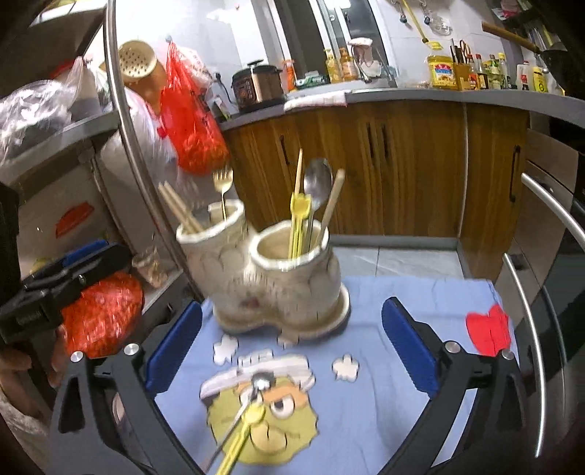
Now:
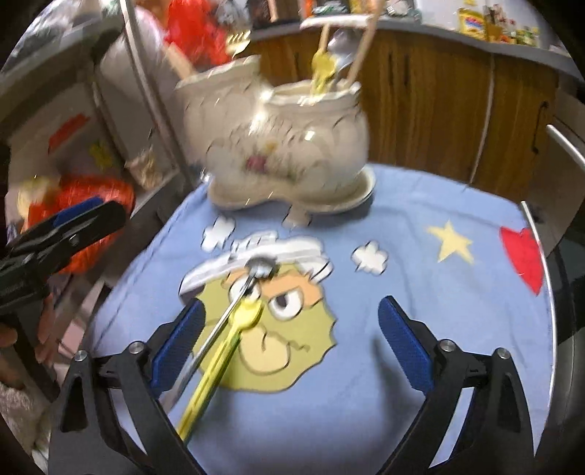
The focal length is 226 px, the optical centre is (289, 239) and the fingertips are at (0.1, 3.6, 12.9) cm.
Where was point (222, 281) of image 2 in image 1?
[233, 390]
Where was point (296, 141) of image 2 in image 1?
[280, 292]
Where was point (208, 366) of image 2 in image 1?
[229, 449]
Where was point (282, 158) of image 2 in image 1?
[271, 303]
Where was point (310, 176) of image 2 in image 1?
[294, 313]
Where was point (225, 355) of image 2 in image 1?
[240, 442]
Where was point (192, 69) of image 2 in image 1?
[188, 210]
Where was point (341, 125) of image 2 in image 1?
[315, 278]
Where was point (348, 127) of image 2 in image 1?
[320, 277]
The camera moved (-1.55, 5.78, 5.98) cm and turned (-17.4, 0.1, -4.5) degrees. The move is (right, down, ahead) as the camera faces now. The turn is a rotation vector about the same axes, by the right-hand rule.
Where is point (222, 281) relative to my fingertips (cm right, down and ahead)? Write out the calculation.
In image 1: (233, 390)
Lens distortion: too large to triangulate
Depth by eye ≈ 18.7 cm
Right of the camera ≈ -5.8 cm
Down from the camera ≈ 3.6 cm
Offset = (right, down, depth) - fingertips = (-5.8, 3.6, 18.7) - (0.1, 3.6, 12.9) = (-5.9, 0.0, 5.8) cm
Would closing now pinch that exact spot? no
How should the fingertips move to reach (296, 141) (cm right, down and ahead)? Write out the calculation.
In image 1: (280, 292)
Lens distortion: too large to triangulate
Depth by eye ≈ 15.5 cm
Right of the camera ≈ 0.5 cm
Down from the camera ≈ -7.3 cm
Offset = (right, down, depth) - fingertips = (0.5, -7.3, 15.5) - (0.1, 3.6, 12.9) = (0.4, -10.9, 2.6) cm
Would closing now pinch that exact spot? no
